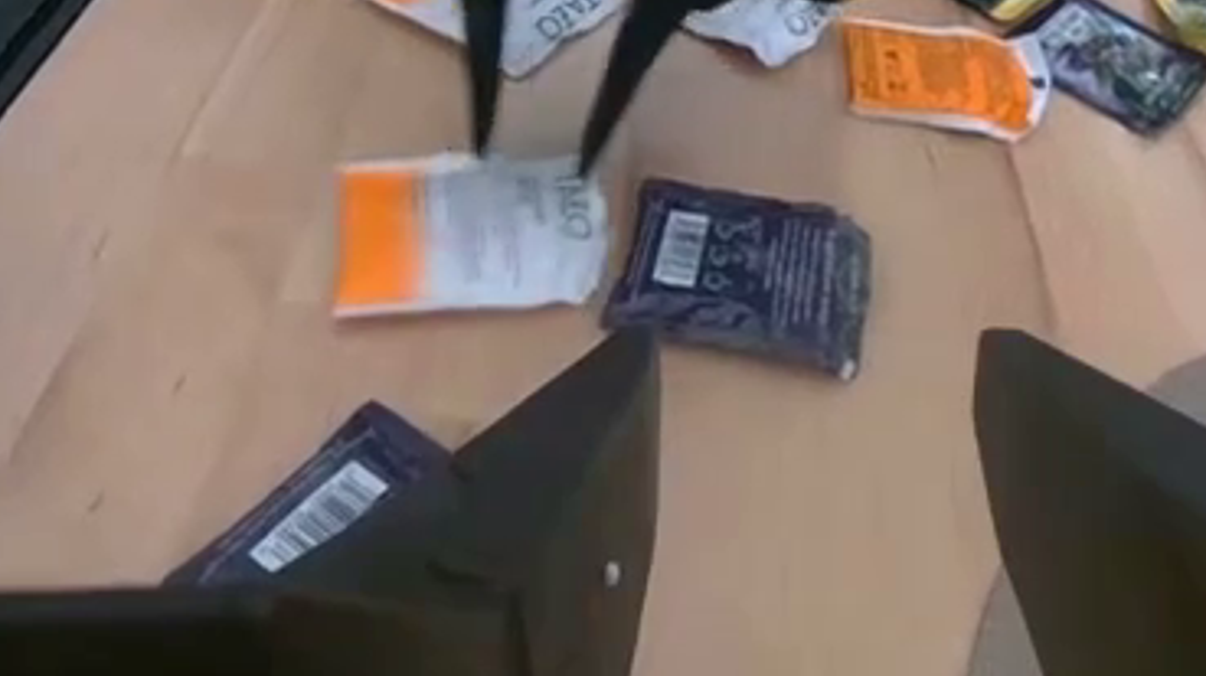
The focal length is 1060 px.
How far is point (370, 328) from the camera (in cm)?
29.3
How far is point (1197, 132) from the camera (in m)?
0.416
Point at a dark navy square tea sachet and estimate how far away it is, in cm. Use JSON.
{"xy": [743, 282], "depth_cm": 31.8}
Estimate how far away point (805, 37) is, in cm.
41.8
